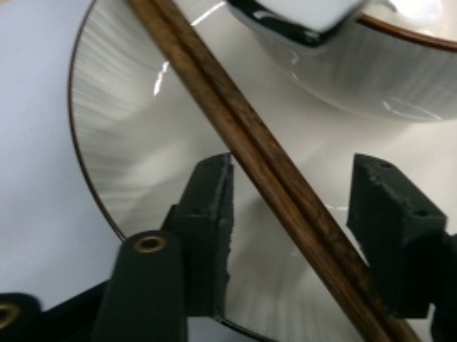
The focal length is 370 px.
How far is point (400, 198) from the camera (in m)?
0.07
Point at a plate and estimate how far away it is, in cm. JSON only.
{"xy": [139, 119], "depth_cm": 13.2}
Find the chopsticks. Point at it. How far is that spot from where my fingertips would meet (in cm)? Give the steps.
Where the fingertips would meet: at (292, 185), depth ≈ 11.4 cm
Chopsticks: at (258, 144), depth ≈ 9.7 cm
Ahead = object depth - fingertip depth = 9.7 - 11.4 = -1.7 cm
Right of the fingertips ≈ -1.0 cm
Down from the fingertips ≈ -1.2 cm
Distance = √(ahead² + right² + down²) = √((-1.7)² + (-1.0)² + (-1.2)²) = 2.3 cm
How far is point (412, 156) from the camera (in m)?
0.14
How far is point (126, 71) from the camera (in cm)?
13.4
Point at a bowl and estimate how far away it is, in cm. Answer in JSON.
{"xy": [444, 60], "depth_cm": 7.7}
